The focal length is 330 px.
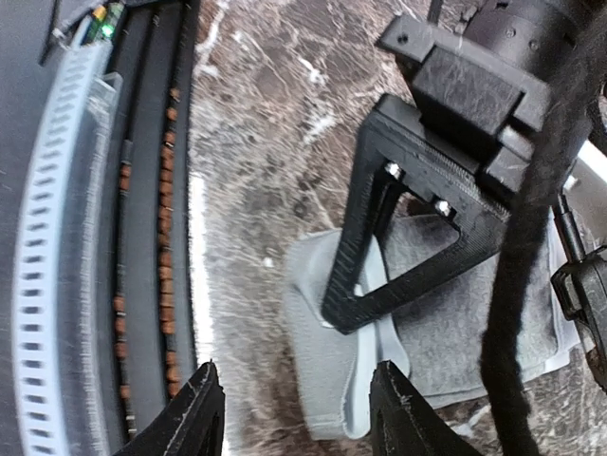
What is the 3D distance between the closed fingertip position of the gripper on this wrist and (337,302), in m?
0.04

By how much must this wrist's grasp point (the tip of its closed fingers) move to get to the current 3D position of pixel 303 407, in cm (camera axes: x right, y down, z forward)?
(0.4, 3.5, 4.9)

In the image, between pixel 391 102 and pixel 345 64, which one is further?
pixel 345 64

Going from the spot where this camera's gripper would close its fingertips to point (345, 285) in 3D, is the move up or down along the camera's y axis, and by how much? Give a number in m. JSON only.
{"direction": "up", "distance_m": 0.030}

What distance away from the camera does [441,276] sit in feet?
0.31

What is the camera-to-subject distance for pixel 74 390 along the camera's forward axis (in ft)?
0.45

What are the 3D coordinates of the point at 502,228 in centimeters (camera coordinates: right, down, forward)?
(5.8, 0.0, 7.8)

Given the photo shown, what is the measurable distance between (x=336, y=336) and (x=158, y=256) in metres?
0.10

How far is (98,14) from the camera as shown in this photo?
23.9 centimetres

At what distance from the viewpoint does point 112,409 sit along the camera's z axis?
0.14 metres

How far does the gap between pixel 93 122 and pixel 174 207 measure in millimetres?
99

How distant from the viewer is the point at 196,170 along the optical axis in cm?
18.3

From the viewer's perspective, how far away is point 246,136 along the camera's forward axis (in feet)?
0.62

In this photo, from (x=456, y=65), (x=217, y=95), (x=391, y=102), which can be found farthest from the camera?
(x=217, y=95)

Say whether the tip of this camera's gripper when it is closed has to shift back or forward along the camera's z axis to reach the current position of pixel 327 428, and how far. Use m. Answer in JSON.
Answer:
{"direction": "forward", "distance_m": 0.030}

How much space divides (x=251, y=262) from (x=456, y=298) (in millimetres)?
104

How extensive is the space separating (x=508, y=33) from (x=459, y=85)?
42mm

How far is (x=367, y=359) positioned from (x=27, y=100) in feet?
1.06

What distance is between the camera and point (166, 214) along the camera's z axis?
6.98 inches

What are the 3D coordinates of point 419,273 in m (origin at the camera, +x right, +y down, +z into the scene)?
(0.041, 0.015, 0.100)

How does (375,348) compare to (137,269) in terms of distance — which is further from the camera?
(137,269)

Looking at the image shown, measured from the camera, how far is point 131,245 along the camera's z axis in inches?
6.62

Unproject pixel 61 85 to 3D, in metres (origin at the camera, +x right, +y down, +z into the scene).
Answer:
(-0.196, -0.119, 0.206)

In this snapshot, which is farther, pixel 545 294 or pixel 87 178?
pixel 87 178

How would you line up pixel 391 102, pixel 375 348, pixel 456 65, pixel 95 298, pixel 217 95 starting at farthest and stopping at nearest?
1. pixel 217 95
2. pixel 95 298
3. pixel 375 348
4. pixel 391 102
5. pixel 456 65

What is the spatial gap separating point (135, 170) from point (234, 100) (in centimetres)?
7.8

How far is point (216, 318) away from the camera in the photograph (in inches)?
6.15
